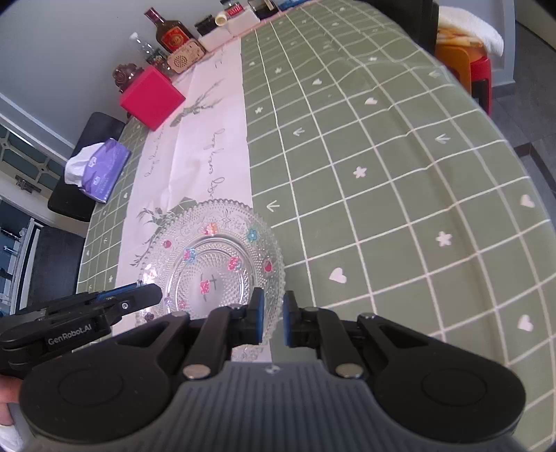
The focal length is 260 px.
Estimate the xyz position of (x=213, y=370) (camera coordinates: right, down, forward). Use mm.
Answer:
(-15, 33, 56)

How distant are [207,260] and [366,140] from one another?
0.204 metres

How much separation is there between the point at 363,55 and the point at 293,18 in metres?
0.350

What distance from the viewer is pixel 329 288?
22.1 centimetres

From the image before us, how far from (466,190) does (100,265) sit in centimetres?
60.8

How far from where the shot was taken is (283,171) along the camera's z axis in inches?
11.83

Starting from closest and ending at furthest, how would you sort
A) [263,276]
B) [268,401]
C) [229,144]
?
[268,401], [263,276], [229,144]

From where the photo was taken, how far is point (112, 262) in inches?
16.93

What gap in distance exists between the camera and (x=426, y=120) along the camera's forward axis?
229 mm

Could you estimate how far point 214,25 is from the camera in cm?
58.4

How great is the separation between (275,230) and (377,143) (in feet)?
0.475

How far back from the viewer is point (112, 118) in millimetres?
751

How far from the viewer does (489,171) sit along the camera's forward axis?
7.00 inches

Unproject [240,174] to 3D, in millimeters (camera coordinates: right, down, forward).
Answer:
(-43, -78, 334)

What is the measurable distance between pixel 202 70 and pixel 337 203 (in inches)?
24.19

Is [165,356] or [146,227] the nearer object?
[165,356]

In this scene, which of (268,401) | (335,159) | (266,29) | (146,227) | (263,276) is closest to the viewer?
(268,401)

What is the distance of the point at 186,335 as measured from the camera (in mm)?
82

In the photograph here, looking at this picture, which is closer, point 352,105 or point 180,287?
point 180,287

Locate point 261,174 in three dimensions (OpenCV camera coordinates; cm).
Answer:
(-1.5, -7.3, 31.6)

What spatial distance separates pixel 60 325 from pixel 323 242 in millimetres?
223

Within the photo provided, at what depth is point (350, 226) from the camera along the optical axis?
0.234m

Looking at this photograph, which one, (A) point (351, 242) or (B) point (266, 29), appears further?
(B) point (266, 29)
